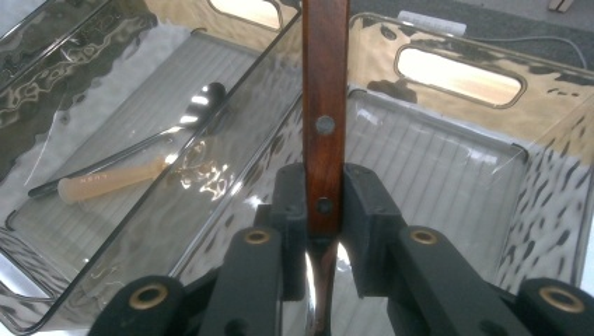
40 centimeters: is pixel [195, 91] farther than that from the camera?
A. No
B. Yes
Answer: A
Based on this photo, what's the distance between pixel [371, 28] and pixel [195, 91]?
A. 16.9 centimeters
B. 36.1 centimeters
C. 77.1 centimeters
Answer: A
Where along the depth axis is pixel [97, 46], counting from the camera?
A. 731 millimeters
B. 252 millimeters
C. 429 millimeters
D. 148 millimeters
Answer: B
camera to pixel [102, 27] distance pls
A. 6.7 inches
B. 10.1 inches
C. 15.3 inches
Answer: B
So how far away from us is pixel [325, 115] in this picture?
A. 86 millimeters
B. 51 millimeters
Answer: A
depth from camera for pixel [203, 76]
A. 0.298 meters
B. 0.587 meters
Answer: A
